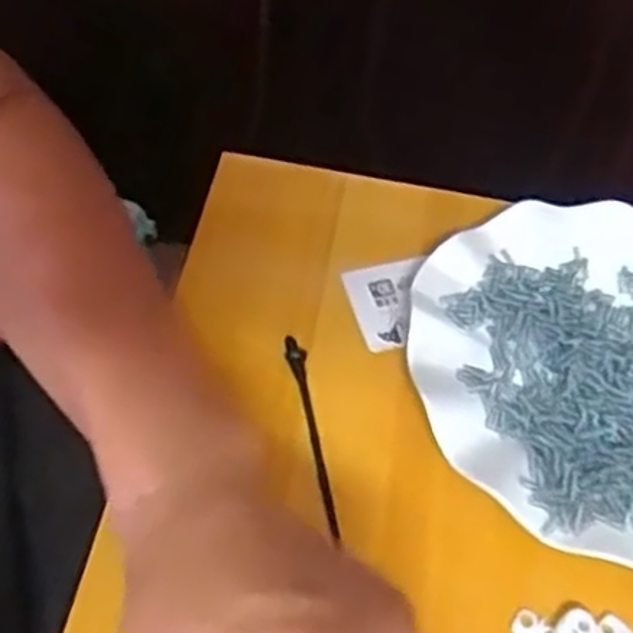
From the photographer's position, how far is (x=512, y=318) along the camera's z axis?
1.518 ft

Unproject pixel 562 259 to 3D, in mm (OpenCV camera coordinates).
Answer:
(128, -31, 484)

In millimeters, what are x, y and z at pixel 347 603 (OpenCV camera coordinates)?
(8, 80, 275)

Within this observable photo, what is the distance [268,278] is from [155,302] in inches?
22.75

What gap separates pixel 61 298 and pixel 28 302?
0.052 ft

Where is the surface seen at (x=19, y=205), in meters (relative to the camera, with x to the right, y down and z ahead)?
(-0.125, -0.046, 0.370)

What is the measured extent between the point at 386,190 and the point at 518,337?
1.402 feet

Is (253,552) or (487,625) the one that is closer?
(253,552)

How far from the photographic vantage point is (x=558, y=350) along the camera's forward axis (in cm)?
45.4

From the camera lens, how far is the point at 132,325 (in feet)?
1.14

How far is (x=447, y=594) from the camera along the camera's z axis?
1.319ft

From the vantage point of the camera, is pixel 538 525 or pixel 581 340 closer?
pixel 538 525

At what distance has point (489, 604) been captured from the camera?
1.315ft

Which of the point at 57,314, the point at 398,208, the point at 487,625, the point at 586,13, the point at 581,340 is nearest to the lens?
the point at 57,314

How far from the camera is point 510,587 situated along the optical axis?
0.40 m

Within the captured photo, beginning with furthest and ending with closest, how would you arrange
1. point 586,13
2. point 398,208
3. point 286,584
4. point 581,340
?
point 398,208
point 586,13
point 581,340
point 286,584

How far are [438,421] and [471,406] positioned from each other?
2.2cm

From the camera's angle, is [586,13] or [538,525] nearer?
[538,525]

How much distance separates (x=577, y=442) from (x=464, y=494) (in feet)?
0.18

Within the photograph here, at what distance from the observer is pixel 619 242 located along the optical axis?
19.08 inches

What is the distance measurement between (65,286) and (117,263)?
0.074 feet

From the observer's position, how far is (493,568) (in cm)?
40.8

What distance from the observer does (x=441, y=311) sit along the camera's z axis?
453 millimetres
